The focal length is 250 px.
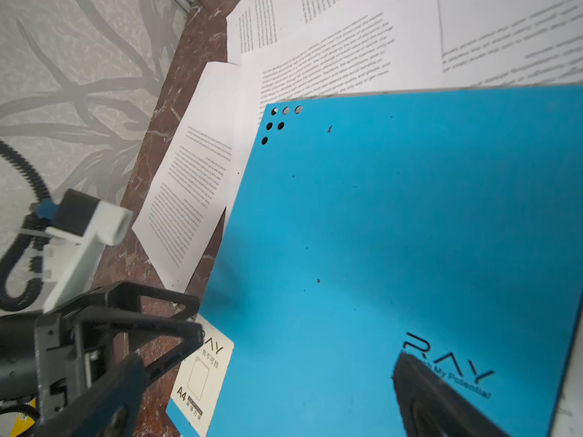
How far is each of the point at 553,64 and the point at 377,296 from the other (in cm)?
16.0

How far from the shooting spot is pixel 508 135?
0.526ft

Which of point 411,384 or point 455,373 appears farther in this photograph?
point 455,373

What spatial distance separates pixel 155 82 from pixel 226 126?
373mm

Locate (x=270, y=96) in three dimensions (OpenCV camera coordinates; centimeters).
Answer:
(-2.6, -13.2, 29.7)

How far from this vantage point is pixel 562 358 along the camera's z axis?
0.427 feet

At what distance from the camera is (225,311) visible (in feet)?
0.765

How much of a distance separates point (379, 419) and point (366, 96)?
211 millimetres

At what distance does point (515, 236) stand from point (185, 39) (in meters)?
0.591

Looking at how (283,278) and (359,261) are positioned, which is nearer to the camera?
(359,261)

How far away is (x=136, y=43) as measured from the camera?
522 mm

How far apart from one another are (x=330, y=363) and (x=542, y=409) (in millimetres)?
102

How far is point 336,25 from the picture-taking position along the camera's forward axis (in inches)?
10.41

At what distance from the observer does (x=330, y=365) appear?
178 millimetres

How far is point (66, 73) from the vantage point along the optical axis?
44.7 centimetres

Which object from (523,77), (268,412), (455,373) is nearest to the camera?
(455,373)

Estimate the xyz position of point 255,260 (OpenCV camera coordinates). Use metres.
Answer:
(-0.033, 0.036, 0.228)

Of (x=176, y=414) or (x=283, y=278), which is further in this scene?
(x=176, y=414)

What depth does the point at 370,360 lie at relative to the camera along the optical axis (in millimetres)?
168

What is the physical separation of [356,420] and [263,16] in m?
0.426

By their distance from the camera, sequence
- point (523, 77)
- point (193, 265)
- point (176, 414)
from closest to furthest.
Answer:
1. point (523, 77)
2. point (176, 414)
3. point (193, 265)

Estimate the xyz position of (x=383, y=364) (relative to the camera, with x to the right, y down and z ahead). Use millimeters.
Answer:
(56, 85, 164)

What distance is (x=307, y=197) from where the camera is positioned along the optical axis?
216 mm
